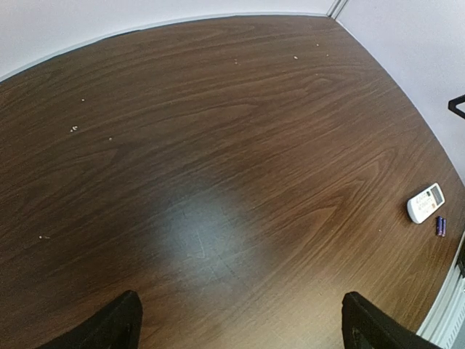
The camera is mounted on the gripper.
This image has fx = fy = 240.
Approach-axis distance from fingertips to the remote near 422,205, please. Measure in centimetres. 24.2 cm
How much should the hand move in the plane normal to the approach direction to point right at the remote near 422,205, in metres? Right by 0.323 m, down by 0.095 m
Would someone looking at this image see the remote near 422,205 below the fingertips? No
